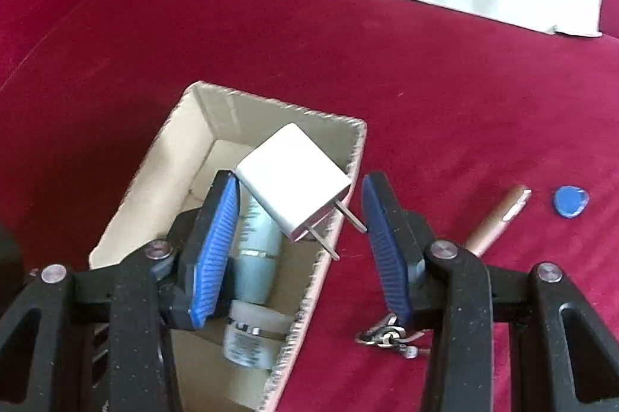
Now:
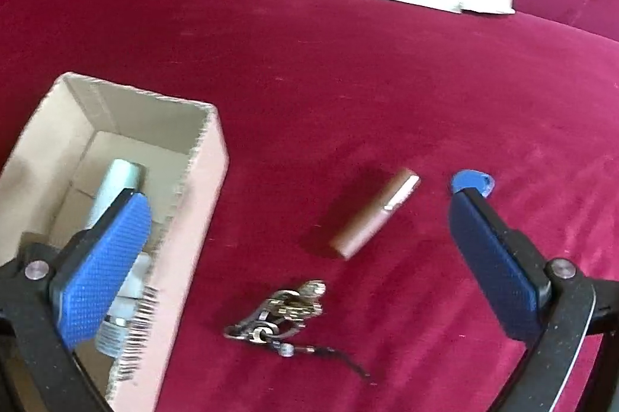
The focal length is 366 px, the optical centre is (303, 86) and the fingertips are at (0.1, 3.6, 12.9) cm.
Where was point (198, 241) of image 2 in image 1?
[329, 251]
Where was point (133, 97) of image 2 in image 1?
[276, 110]
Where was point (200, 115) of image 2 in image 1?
[351, 131]
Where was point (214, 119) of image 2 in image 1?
[365, 135]
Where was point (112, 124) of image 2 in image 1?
[237, 134]
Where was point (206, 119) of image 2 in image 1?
[359, 135]
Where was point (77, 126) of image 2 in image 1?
[200, 134]
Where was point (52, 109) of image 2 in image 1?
[182, 118]
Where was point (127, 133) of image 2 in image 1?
[252, 143]
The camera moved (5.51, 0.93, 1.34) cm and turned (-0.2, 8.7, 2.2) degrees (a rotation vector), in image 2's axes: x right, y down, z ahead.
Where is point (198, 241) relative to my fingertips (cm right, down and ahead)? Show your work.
Same point in image 1: (329, 251)
Lens distortion: too large to triangulate
Estimated depth ≈ 20.6 cm
Right of the camera ≈ -6.5 cm
Down from the camera ≈ 9.7 cm
Offset = (right, down, depth) − fingertips = (-6.5, 9.7, 20.6) − (0.1, 3.6, 12.9) = (-6.6, 6.1, 7.7) cm
Is that point where the fingertips would close? no
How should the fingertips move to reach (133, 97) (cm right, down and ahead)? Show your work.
Same point in image 1: (276, 110)
Lens distortion: too large to triangulate
Estimated depth ≈ 21.1 cm
Right of the camera ≈ -10.6 cm
Down from the camera ≈ 0.7 cm
Offset = (right, down, depth) − fingertips = (-10.6, 0.7, 21.1) − (0.1, 3.6, 12.9) = (-10.7, -2.9, 8.2) cm
Is that point where the fingertips would close? no
